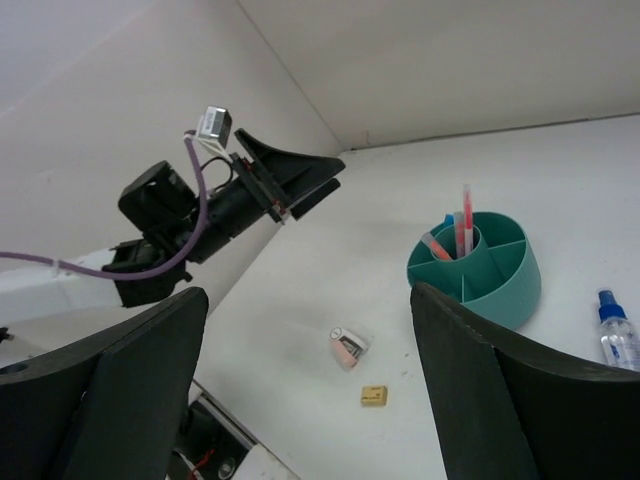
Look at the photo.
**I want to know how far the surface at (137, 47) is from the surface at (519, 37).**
~0.741 m

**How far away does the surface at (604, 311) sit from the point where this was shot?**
~0.409 m

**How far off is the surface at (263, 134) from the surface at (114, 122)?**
~0.346 m

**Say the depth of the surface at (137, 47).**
~0.826 m

